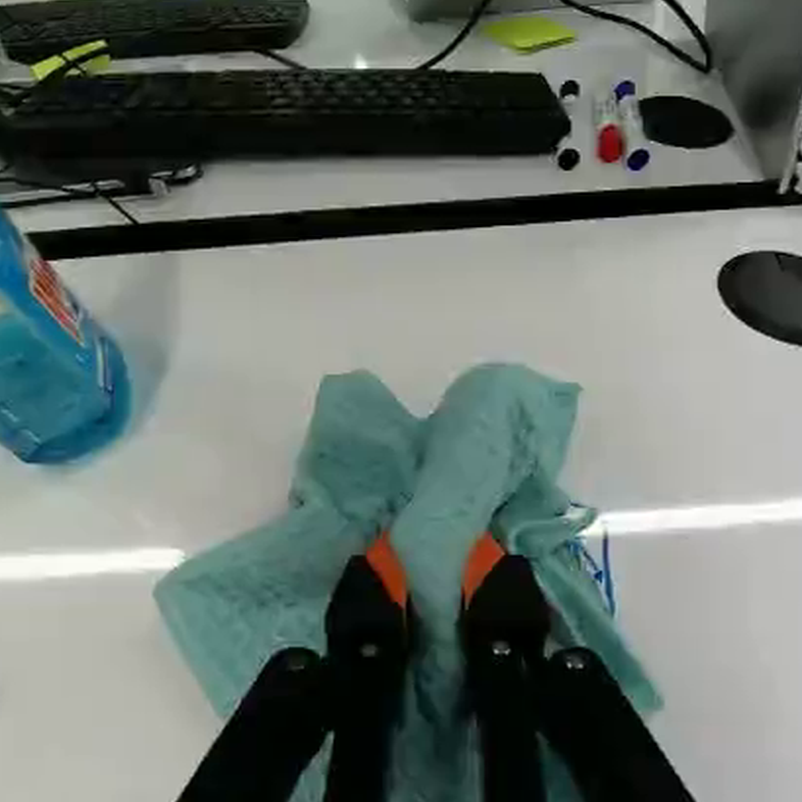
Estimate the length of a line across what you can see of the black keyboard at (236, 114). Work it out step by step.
Real span ≈ 42.2 cm
Edges: (8, 119), (561, 109)
Span in the image = √((561 - 8)² + (119 - 109)²) = 553 px
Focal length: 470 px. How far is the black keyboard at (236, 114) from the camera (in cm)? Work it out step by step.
Distance = focal length × real span / span in the image = 470 × 42.2 / 553 = 35.9 cm
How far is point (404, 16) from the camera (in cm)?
52.3
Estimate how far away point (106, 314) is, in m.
0.294
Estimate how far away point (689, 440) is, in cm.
24.7
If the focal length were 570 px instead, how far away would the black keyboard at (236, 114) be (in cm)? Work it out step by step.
Distance = focal length × real span / span in the image = 570 × 42.2 / 553 = 43.5 cm
